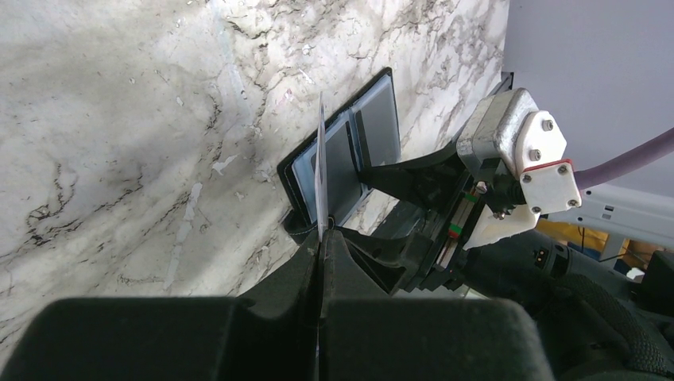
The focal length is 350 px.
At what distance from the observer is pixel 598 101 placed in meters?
0.631

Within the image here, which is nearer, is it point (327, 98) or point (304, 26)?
point (304, 26)

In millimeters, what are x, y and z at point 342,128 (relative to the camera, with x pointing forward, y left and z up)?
(279, -2, 53)

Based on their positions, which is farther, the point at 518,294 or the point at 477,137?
the point at 518,294

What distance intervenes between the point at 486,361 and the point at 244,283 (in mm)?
235

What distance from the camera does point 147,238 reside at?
0.178 metres

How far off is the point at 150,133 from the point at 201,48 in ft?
0.168

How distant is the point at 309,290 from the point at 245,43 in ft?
0.536

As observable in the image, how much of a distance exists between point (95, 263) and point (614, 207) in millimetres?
788

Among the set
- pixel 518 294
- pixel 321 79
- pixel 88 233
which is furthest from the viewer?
pixel 321 79

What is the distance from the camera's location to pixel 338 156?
0.927ft

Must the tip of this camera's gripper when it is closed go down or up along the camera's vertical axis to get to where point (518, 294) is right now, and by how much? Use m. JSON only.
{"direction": "down", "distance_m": 0.042}

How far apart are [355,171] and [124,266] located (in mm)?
192

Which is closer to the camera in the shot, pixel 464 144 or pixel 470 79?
pixel 464 144

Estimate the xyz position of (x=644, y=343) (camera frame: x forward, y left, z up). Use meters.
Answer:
(0.144, -0.129, -0.063)

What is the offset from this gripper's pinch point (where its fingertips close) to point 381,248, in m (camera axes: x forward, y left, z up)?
(0.082, -0.035, -0.018)

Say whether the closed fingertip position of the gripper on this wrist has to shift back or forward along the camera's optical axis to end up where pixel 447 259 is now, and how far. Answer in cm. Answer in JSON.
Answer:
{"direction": "forward", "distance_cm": 5.1}

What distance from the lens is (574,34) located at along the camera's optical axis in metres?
0.594

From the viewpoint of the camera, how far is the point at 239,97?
20.1cm

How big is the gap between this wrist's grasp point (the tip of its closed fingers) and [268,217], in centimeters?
10.8

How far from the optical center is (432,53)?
0.396m

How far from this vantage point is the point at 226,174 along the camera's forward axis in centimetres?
20.9

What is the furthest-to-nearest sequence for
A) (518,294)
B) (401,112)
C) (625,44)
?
(625,44) → (401,112) → (518,294)

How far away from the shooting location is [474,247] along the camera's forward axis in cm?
20.6

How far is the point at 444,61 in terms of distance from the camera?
430 mm

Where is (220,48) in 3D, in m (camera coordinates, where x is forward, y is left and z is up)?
(0.183, 0.064, 0.079)

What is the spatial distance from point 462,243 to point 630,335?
0.084 metres
